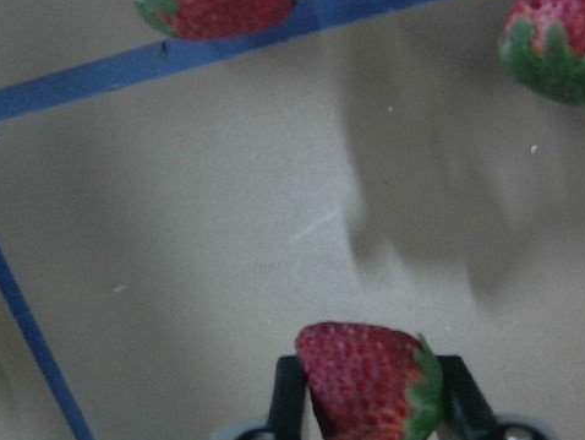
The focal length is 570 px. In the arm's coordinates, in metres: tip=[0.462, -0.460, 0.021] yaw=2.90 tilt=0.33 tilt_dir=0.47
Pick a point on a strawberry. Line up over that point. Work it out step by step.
Strawberry: at (364, 384)
Going straight down, the gripper lands at: (371, 390)
Error right in the picture ≈ 0.003 m
Error up in the picture ≈ 0.022 m
Picture right, in the arm's axes = (cos(yaw), sin(yaw)) = (cos(2.90), sin(2.90)) = (-0.971, 0.239)
Picture up, in the arm's axes = (-sin(yaw), cos(yaw)) = (-0.239, -0.971)
Move = error right × picture right + error up × picture up = 0.003 × (-0.971, 0.239) + 0.022 × (-0.239, -0.971) = (-0.008, -0.021) m
Target = tip + move = (0.462, -0.460) + (-0.008, -0.021) = (0.454, -0.481) m
Length of the move = √((-0.008)² + (-0.021)²) = 0.022 m
Already lined up (within 0.02 m)? 0.022 ≥ 0.02, so no
